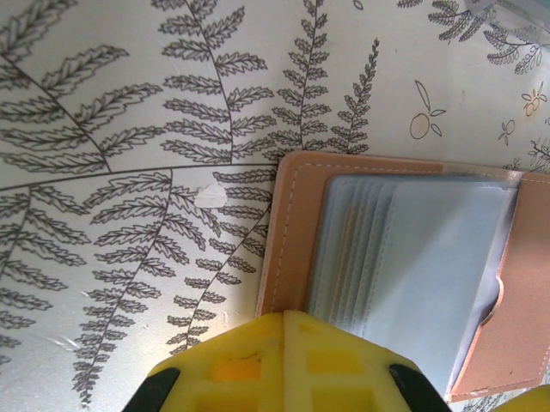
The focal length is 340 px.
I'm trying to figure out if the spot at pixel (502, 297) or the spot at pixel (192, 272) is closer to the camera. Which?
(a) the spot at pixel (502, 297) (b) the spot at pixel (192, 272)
(b) the spot at pixel (192, 272)
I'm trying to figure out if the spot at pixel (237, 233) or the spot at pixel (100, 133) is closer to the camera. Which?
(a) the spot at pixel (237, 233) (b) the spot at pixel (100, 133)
(b) the spot at pixel (100, 133)
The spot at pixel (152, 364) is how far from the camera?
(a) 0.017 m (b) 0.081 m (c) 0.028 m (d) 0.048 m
(b) 0.081 m
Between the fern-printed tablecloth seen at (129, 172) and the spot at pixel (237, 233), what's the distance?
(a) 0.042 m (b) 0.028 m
(b) 0.028 m
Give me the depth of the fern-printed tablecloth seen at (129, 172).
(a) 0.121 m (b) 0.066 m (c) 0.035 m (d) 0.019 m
(b) 0.066 m
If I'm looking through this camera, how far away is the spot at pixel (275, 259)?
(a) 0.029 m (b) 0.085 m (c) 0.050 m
(b) 0.085 m
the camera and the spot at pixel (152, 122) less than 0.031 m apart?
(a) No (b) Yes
(a) No
